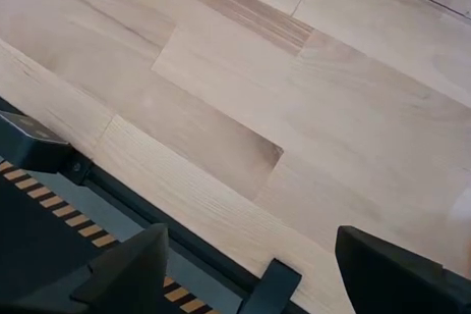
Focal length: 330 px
Which way to the black frame rail from the tool tip, left or right?
Left.
